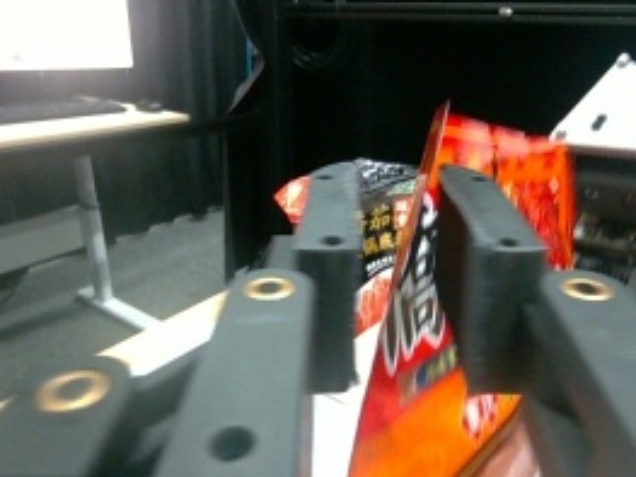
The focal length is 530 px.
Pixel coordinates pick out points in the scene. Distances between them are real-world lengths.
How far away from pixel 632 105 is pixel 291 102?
135.2cm

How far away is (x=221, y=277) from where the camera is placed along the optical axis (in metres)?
2.205

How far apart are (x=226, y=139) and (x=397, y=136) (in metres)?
0.516

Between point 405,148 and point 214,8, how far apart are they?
1682 mm

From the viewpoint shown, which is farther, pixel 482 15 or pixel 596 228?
pixel 482 15

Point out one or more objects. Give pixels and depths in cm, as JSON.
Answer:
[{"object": "bag", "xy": [419, 342], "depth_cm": 12.6}]

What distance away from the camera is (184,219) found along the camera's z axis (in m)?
2.831

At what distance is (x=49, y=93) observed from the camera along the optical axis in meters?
1.844

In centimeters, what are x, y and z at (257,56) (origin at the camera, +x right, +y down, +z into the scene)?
(-17.6, -53.8, 156.9)

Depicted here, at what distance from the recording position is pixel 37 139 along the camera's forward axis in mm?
1207

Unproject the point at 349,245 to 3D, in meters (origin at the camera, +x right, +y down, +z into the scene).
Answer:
(0.005, 0.001, 0.088)

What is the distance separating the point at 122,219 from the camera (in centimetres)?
252.7

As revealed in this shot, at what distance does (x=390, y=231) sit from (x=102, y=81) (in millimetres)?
1946

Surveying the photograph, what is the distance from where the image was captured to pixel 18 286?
2181 millimetres

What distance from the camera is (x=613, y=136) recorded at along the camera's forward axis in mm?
226

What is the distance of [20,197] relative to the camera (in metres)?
2.123

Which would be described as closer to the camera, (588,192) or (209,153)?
(588,192)

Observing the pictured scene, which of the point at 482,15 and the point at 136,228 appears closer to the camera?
the point at 482,15
